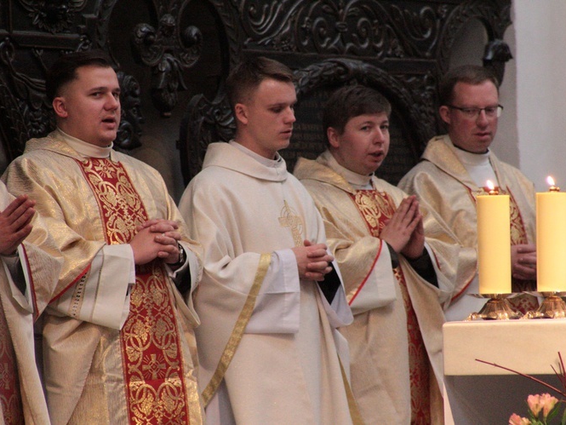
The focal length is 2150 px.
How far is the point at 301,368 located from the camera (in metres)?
10.0

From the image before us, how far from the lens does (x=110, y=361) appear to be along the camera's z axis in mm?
8869

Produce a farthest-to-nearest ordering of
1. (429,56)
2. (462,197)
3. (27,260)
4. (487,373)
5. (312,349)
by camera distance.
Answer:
(429,56), (462,197), (312,349), (27,260), (487,373)

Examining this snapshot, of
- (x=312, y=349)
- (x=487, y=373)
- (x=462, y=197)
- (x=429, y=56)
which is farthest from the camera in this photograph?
(x=429, y=56)

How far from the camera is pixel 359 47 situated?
555 inches

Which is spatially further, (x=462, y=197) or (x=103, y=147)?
(x=462, y=197)

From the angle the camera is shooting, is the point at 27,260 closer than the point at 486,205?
No

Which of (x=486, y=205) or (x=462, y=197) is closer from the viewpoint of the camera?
(x=486, y=205)

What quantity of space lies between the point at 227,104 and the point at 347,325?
206cm

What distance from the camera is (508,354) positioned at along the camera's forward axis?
16.2ft

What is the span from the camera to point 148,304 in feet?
30.1

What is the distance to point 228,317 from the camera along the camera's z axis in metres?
9.88

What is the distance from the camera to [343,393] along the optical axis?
1034 cm

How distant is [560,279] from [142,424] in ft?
13.0

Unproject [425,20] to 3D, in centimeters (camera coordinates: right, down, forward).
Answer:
(98, -133, 1486)

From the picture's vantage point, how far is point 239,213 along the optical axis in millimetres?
10251

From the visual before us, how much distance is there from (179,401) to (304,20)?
4893mm

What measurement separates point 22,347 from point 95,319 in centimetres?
60

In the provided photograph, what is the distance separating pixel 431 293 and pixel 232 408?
1964 millimetres

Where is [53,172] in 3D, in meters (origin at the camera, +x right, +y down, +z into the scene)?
(-0.98, -0.17, 9.16)

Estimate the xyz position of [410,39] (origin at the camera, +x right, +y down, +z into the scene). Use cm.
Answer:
(87, -118, 1469)

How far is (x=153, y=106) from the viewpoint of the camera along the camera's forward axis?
12275mm

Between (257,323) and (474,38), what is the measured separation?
6.42 metres
